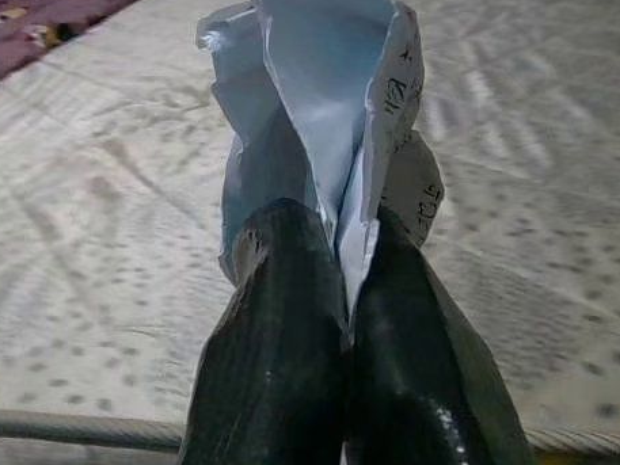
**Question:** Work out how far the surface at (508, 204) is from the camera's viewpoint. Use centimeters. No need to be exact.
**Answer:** About 37 cm

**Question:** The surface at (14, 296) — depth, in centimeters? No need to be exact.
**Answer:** About 36 cm

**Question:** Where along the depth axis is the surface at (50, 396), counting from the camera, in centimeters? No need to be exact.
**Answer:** About 28 cm

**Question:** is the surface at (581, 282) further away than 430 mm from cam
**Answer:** No

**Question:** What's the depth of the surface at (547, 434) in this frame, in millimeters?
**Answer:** About 235 mm

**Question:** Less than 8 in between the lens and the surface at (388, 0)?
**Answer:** Yes

